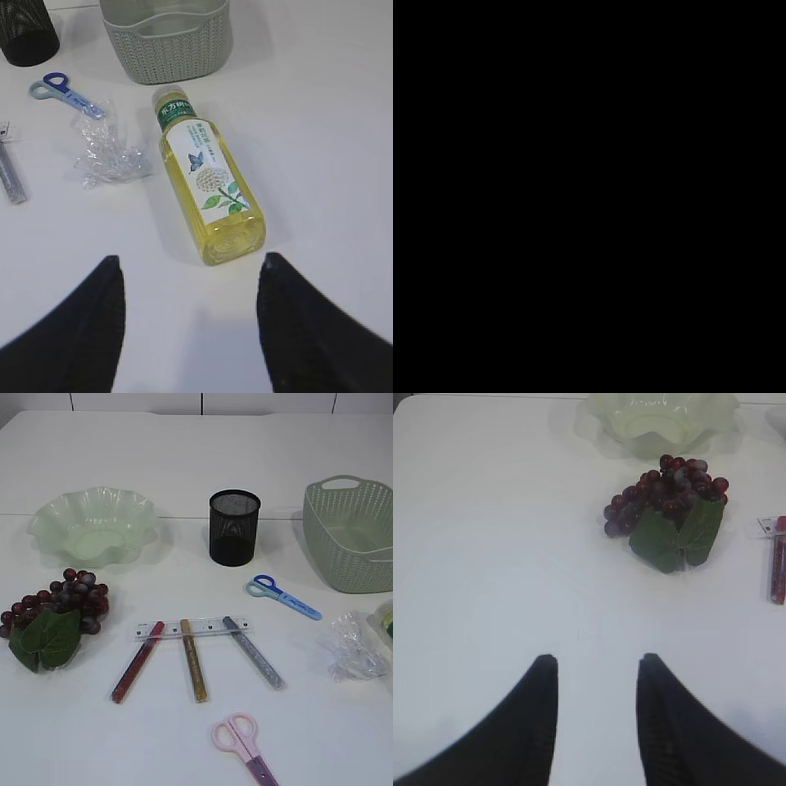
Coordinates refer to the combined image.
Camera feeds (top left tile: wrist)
Can you see if the basket at column 166, row 40 is left of the fingertips? Return a boolean.
Answer:
True
How far is it, along the gripper's heading, from the fingertips to the basket at column 166, row 40?
Answer:
38.2 centimeters
Before grasping, in my camera's picture, do I need to go up or down to point straight at the basket at column 166, row 40?
Answer:
Up
